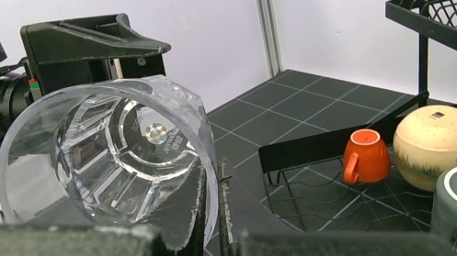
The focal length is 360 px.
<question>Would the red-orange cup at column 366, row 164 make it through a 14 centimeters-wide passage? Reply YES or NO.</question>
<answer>YES</answer>
